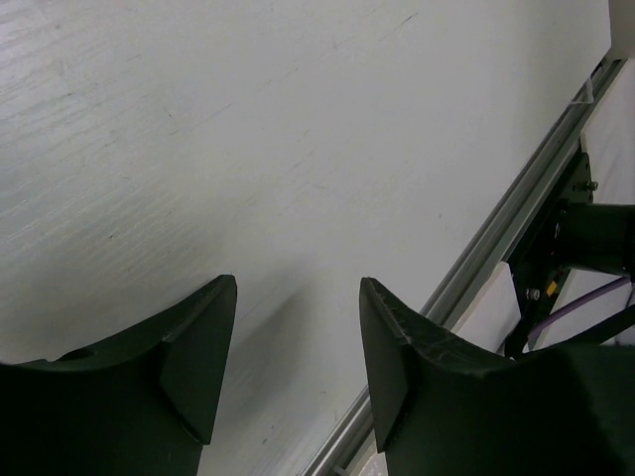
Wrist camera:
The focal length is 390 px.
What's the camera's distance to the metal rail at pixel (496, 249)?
Roughly 0.308 metres
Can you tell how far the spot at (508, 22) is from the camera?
Roughly 0.284 metres
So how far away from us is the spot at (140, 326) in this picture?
Roughly 0.094 metres
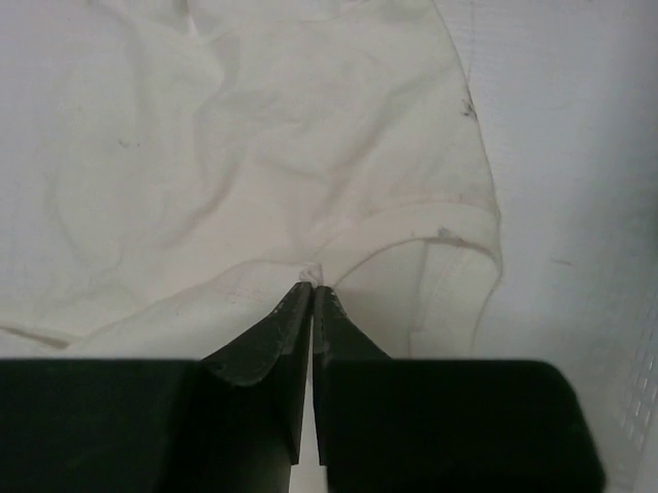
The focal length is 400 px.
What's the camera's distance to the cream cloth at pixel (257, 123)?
Roughly 0.262 metres
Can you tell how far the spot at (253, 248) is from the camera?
Roughly 0.261 metres
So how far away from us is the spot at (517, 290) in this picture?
Roughly 0.230 metres
